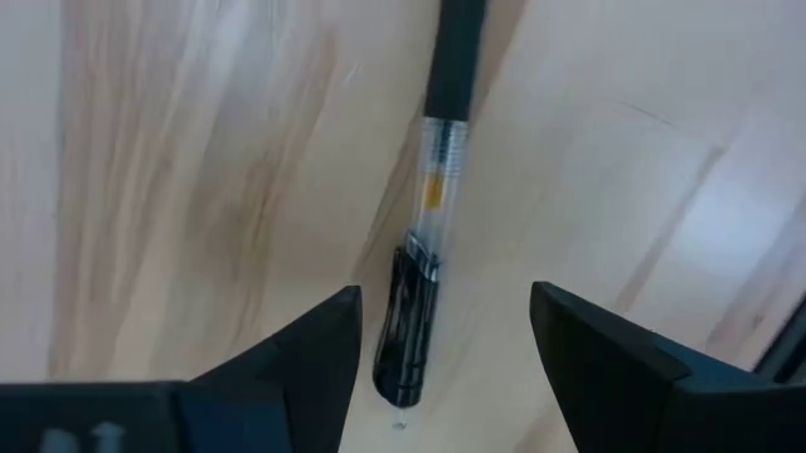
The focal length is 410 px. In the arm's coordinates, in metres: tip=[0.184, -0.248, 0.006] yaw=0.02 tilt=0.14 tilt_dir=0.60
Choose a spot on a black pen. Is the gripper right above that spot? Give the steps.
Black pen: pixel (428, 227)
Going straight down, the gripper lands at: (439, 290)
Error right in the image ≈ -0.003 m
Error up in the image ≈ 0.018 m
Image right, in the arm's axes = (cos(yaw), sin(yaw)) = (cos(0.02), sin(0.02)) = (1.000, 0.020)
Image up, in the arm's axes = (-sin(yaw), cos(yaw)) = (-0.020, 1.000)
Move = error right * image right + error up * image up = -0.003 * (1.000, 0.020) + 0.018 * (-0.020, 1.000) = (-0.003, 0.018) m
New position = tip + move = (0.184, -0.248) + (-0.003, 0.018) = (0.181, -0.230) m
Length of the move = sqrt((-0.003)^2 + 0.018^2) = 0.018 m
Lined up (within 0.02 m)? 0.018 < 0.02, so yes
